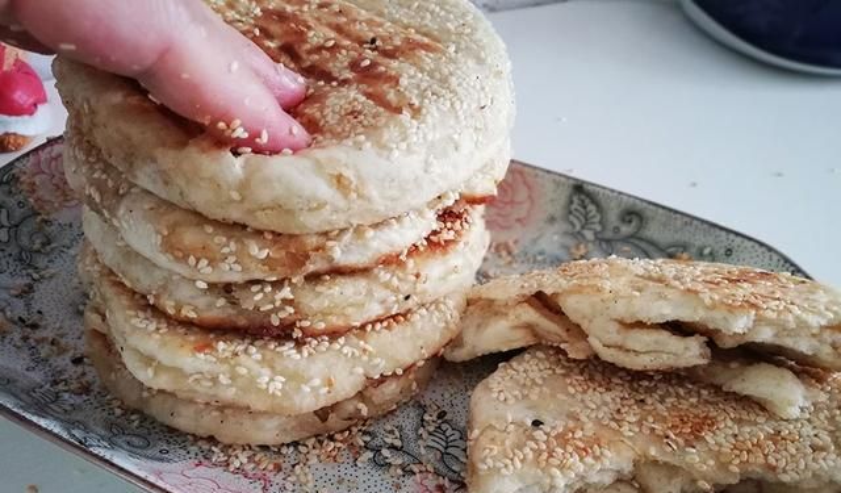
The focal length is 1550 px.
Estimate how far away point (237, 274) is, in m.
0.403
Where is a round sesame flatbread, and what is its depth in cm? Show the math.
Location: (238, 243)
Opposite edges: (84, 212), (467, 212)
Apparent size = 467 − 84 = 383 px
Real size ≈ 10.0 cm
Distance = focal length × real size / apparent size = 1550 × 10.0 / 383 = 40.5 cm
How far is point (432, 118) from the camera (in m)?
0.415
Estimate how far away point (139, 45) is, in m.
0.357
